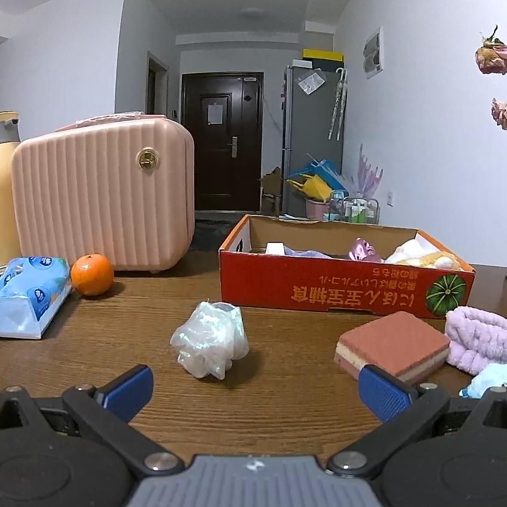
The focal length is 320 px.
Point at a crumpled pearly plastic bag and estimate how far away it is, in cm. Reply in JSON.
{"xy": [211, 340], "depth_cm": 24.7}
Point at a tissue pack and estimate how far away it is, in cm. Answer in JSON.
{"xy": [21, 296], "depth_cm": 28.6}
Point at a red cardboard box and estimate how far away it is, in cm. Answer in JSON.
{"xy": [345, 290], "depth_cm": 37.8}
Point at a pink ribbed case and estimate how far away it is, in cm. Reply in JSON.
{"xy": [103, 194], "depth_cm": 42.3}
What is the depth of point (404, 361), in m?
0.250
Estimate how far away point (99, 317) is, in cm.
36.5
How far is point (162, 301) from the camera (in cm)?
41.4
